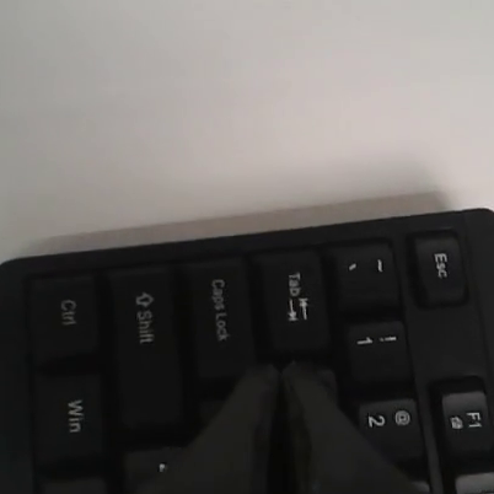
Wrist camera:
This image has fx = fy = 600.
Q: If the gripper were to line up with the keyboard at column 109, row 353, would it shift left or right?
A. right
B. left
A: B
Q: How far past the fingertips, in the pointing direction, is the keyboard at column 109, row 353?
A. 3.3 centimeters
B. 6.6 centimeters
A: A
